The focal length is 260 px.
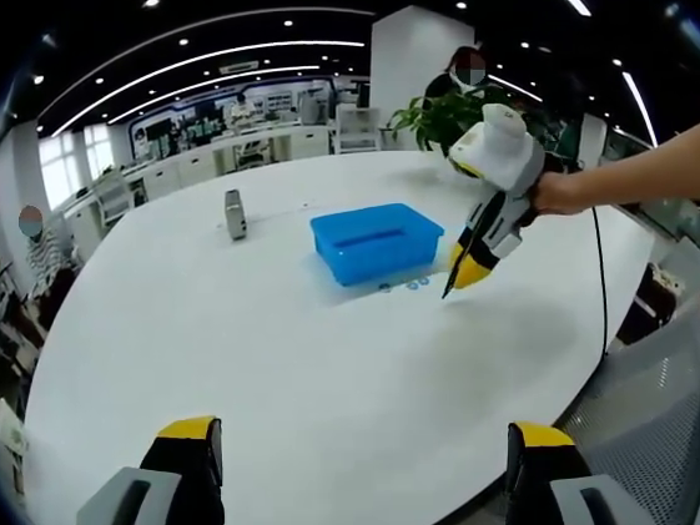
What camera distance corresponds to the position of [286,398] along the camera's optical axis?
0.684ft

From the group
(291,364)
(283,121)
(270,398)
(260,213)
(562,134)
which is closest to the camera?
(270,398)

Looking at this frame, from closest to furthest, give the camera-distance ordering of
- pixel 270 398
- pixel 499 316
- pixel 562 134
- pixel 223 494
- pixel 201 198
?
pixel 223 494, pixel 270 398, pixel 499 316, pixel 201 198, pixel 562 134

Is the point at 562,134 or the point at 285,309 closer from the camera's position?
the point at 285,309

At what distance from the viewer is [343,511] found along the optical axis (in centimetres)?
12.4

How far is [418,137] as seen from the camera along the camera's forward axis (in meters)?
0.695

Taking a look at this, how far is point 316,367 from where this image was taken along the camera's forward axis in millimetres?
237

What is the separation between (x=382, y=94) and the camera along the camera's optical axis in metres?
2.960

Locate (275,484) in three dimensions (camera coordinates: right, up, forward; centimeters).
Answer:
(-6.1, -16.5, 14.1)

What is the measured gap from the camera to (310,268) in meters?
0.374

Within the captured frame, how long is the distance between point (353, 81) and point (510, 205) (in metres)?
6.212

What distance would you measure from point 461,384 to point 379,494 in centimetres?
12.6

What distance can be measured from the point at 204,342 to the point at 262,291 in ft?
0.343

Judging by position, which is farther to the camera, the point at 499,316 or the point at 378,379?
the point at 499,316

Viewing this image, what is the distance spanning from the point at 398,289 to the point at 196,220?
0.523 m

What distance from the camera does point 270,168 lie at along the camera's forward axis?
3.046 ft

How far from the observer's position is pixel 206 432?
0.073 metres

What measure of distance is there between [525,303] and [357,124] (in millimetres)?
2741

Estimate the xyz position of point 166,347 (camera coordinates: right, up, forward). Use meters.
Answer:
(-0.227, -0.094, 0.253)

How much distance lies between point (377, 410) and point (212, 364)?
6.93 inches

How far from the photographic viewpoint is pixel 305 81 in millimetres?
4674

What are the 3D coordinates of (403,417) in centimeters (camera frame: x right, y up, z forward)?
(4.4, -12.9, 19.0)

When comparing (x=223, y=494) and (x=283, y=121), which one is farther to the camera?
(x=283, y=121)
